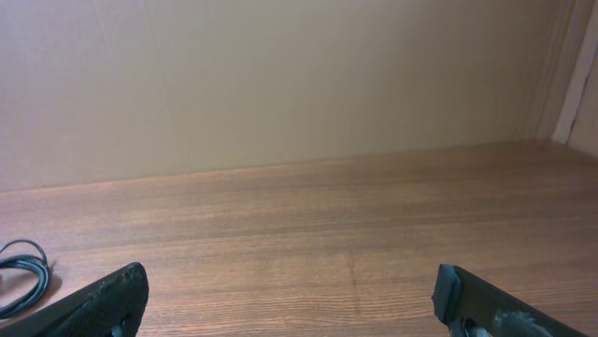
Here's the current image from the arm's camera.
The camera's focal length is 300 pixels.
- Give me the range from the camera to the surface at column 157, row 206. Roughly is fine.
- 21 inches
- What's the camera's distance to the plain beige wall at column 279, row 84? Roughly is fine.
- 22 inches
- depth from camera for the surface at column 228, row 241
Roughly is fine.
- 17 inches
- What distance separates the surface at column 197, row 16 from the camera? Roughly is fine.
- 20 inches
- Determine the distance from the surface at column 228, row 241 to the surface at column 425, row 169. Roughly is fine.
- 15 inches
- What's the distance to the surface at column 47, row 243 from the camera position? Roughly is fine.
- 18 inches
